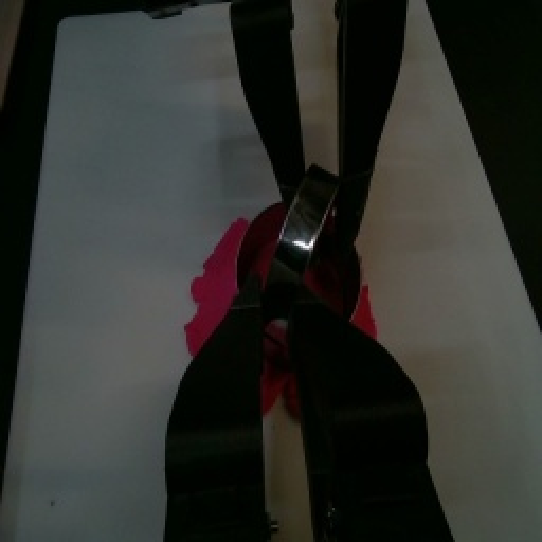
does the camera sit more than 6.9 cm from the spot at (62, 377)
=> Yes
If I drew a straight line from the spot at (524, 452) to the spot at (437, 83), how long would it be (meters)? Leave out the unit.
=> 0.168
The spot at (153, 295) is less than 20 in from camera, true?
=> Yes
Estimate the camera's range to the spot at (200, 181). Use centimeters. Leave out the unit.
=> 19.7
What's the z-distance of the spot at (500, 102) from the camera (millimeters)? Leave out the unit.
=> 208
